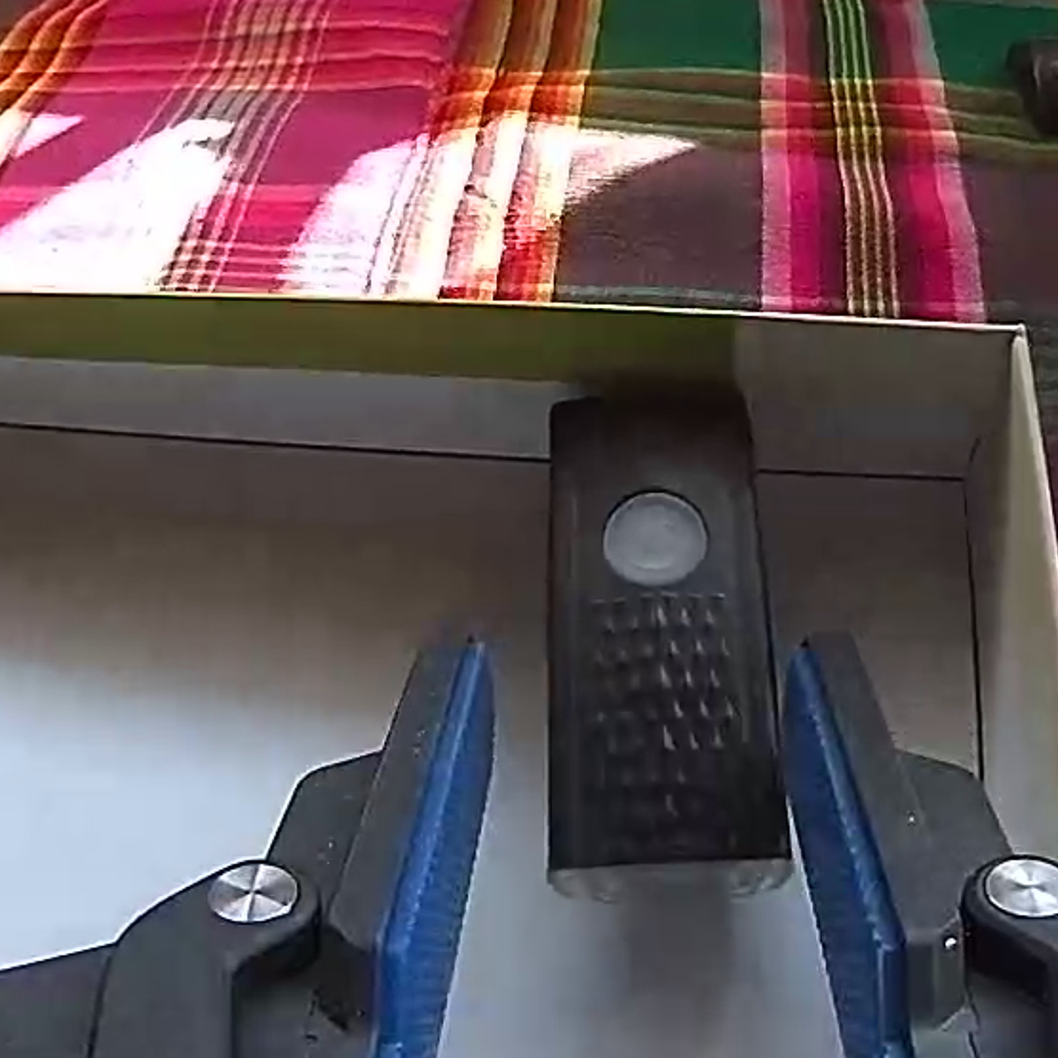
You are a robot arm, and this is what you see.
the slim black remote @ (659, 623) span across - 0.026 m.
